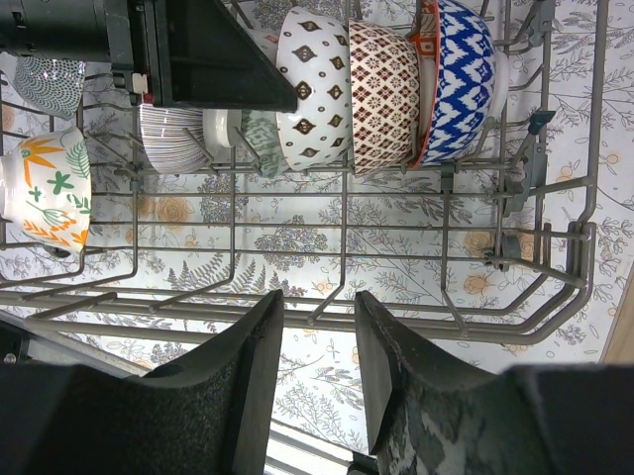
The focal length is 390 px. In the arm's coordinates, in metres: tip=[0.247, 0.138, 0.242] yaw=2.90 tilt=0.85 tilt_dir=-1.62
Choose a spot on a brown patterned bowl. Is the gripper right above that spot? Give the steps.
Brown patterned bowl: at (383, 59)
Spot straight below the gripper: (374, 251)
Error right in the image: about 0.017 m
Error up in the image: about 0.132 m
Image right, in the arm's axes = (cos(yaw), sin(yaw)) = (cos(2.90), sin(2.90)) = (-0.971, 0.239)
Image up, in the arm's axes = (-sin(yaw), cos(yaw)) = (-0.239, -0.971)
Move = error right * image right + error up * image up = 0.017 * (-0.971, 0.239) + 0.132 * (-0.239, -0.971) = (-0.048, -0.124) m
Target = tip + move = (0.247, 0.138) + (-0.048, -0.124) = (0.199, 0.014) m
Distance to move = sqrt((-0.048)^2 + (-0.124)^2) = 0.133 m
Lined up (within 0.02 m)? 0.133 >= 0.02, so no
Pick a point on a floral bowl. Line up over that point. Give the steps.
Floral bowl: at (45, 175)
Spot straight below the gripper: (374, 251)
Error right in the image: about -0.261 m
Error up in the image: about 0.068 m
Image right, in the arm's axes = (cos(yaw), sin(yaw)) = (cos(2.90), sin(2.90)) = (-0.971, 0.239)
Image up, in the arm's axes = (-sin(yaw), cos(yaw)) = (-0.239, -0.971)
Move = error right * image right + error up * image up = -0.261 * (-0.971, 0.239) + 0.068 * (-0.239, -0.971) = (0.237, -0.128) m
Target = tip + move = (0.247, 0.138) + (0.237, -0.128) = (0.484, 0.010) m
Distance to move = sqrt(0.237^2 + (-0.128)^2) = 0.269 m
Already lined up (within 0.02 m)? 0.269 >= 0.02, so no
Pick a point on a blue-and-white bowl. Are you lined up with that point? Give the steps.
Blue-and-white bowl: at (468, 51)
Spot straight below the gripper: (374, 251)
Error right in the image: about 0.067 m
Error up in the image: about 0.128 m
Image right, in the arm's axes = (cos(yaw), sin(yaw)) = (cos(2.90), sin(2.90)) = (-0.971, 0.239)
Image up, in the arm's axes = (-sin(yaw), cos(yaw)) = (-0.239, -0.971)
Move = error right * image right + error up * image up = 0.067 * (-0.971, 0.239) + 0.128 * (-0.239, -0.971) = (-0.096, -0.108) m
Target = tip + move = (0.247, 0.138) + (-0.096, -0.108) = (0.151, 0.030) m
Distance to move = sqrt((-0.096)^2 + (-0.108)^2) = 0.144 m
Lined up (within 0.02 m)? 0.144 >= 0.02, so no
